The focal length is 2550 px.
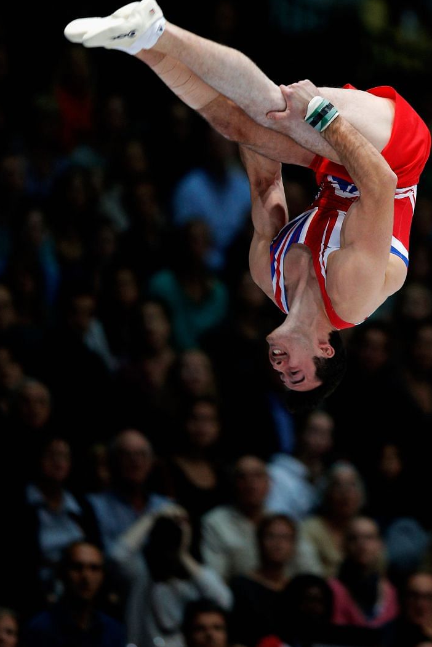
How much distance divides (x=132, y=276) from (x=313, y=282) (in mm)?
7523

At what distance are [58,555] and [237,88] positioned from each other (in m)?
4.56

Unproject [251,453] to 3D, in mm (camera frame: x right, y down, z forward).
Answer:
(250, 921, 18028)

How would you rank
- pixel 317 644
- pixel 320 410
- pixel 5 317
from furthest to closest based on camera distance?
pixel 320 410 > pixel 5 317 > pixel 317 644

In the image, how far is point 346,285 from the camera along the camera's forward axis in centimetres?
1031

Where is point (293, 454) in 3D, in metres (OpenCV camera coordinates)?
(0.56, 0.94, 18.36)

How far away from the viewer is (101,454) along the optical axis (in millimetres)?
16011

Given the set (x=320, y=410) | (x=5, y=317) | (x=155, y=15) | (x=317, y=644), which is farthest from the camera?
(x=320, y=410)

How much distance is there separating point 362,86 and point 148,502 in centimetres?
921

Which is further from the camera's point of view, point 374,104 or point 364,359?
point 364,359

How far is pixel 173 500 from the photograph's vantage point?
16229 mm

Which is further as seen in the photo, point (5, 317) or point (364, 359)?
point (364, 359)

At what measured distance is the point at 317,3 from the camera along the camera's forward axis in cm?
2613

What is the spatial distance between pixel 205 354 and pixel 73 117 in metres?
2.96

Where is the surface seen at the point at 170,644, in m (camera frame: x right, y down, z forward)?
(-0.26, 1.85, 14.66)

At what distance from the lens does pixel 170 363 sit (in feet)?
59.4

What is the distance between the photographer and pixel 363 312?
10619 millimetres

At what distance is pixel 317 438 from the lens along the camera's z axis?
18045mm

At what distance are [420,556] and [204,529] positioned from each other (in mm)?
2689

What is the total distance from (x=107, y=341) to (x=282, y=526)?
322cm

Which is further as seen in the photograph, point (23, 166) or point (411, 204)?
point (23, 166)

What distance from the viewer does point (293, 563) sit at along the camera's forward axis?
1618cm

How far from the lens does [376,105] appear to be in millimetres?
11186
